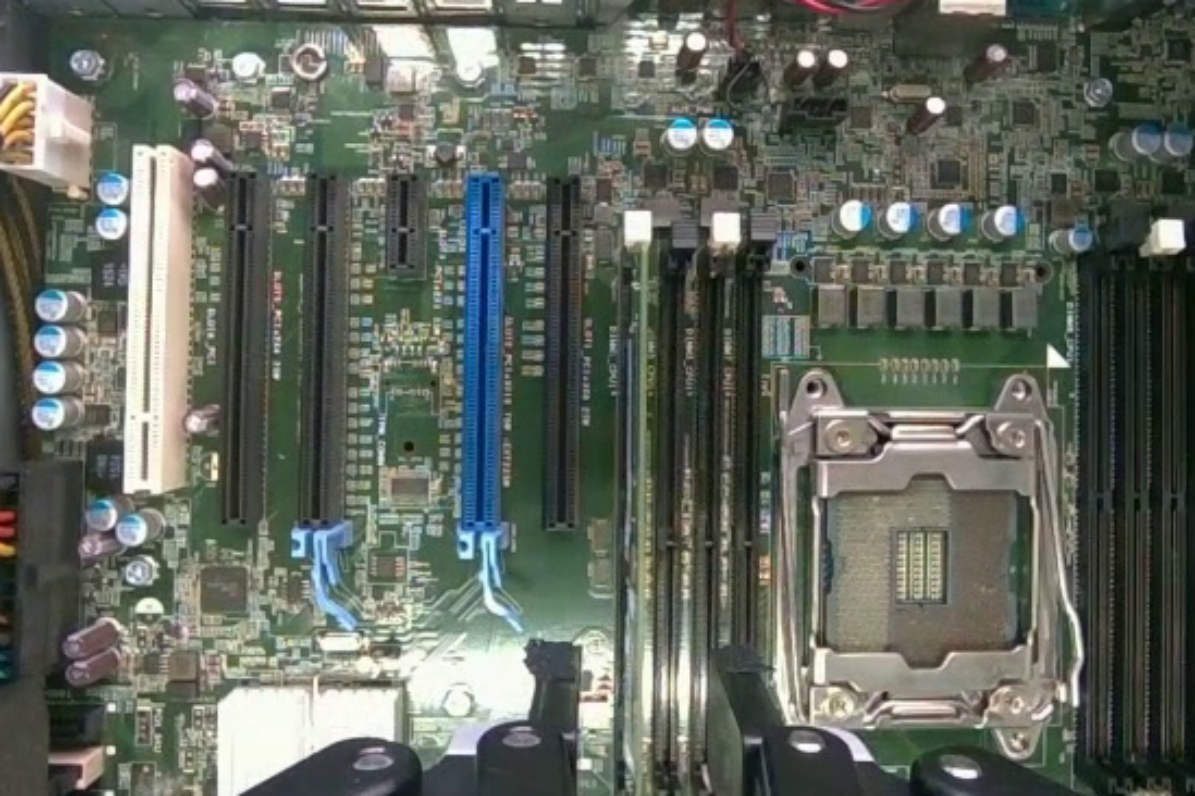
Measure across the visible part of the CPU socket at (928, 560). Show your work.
Actual size ≈ 8.3 cm
Edge pixels: (925, 725), (932, 410)
Size in the image = sqrt((932 - 925)^2 + (725 - 410)^2) = 315 px
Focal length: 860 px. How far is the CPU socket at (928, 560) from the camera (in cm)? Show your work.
Depth = focal length * actual size / size in the image = 860 * 8.3 / 315 = 22.7 cm
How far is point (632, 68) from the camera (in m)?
0.229
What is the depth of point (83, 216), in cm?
22.2
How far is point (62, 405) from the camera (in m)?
0.213
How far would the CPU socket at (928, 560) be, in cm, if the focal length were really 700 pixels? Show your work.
Depth = focal length * actual size / size in the image = 700 * 8.3 / 315 = 18.4 cm
